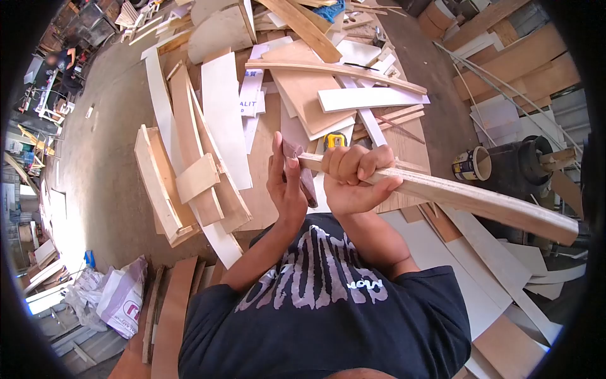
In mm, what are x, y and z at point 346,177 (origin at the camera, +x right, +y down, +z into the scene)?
(54, -6, 226)

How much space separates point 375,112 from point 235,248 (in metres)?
0.754

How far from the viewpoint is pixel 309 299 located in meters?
0.247

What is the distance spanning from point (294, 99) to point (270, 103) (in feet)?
0.352

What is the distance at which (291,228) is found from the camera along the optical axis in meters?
0.346

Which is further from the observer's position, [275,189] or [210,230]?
[210,230]

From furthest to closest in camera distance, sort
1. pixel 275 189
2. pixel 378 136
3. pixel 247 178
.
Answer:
1. pixel 378 136
2. pixel 247 178
3. pixel 275 189

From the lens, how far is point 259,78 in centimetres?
64.8

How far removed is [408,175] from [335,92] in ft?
1.777

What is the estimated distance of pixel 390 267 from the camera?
35.2cm

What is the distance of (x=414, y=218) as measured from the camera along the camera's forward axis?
132.8cm

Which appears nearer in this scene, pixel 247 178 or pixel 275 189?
pixel 275 189

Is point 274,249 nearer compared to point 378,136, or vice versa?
point 274,249

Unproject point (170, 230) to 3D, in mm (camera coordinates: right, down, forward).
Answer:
(-481, 177, 584)

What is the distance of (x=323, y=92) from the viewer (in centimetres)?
61.2

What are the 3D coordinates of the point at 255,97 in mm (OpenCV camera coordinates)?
(-164, -307, 642)

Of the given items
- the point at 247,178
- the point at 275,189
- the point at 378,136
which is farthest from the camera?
the point at 378,136

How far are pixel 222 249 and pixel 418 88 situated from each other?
1.084 m

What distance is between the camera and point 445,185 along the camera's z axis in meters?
0.146

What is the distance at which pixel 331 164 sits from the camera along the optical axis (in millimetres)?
243

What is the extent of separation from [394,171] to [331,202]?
3.88 inches

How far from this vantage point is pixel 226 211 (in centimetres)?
59.5

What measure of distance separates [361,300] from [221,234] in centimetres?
53.2
